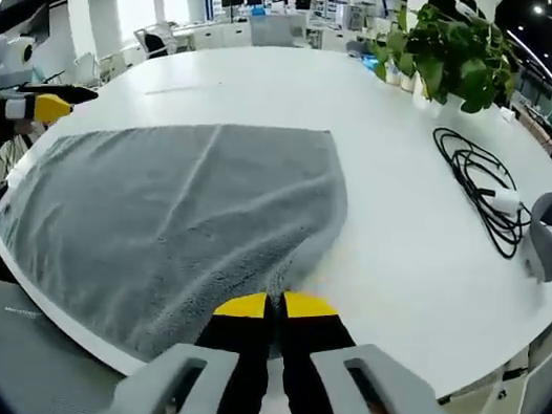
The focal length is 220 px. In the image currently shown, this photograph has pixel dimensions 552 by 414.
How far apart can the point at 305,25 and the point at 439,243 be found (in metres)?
2.686

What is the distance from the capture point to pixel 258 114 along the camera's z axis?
372mm

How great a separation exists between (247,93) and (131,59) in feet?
12.829

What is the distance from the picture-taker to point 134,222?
217 mm

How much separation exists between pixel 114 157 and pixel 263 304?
354mm

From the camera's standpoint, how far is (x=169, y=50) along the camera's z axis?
2.008m

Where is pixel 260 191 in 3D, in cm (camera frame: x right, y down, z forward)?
(-1.7, -1.8, 25.1)

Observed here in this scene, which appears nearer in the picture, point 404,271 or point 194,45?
point 404,271

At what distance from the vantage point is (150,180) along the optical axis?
26.0 cm

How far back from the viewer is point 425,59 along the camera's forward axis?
304 mm

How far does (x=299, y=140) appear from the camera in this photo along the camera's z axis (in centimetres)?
31.7

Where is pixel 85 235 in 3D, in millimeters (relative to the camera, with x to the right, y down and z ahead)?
(-237, 40, 199)

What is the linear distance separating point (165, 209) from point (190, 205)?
0.031 m

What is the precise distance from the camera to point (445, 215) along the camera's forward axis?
0.759ft

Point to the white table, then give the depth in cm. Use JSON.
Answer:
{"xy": [396, 254], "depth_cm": 20.1}

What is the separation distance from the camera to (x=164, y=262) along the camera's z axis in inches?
7.48

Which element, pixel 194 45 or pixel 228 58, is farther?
pixel 194 45

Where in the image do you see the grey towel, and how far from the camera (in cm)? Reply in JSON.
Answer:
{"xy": [175, 233], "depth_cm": 21.2}

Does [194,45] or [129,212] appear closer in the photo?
[129,212]
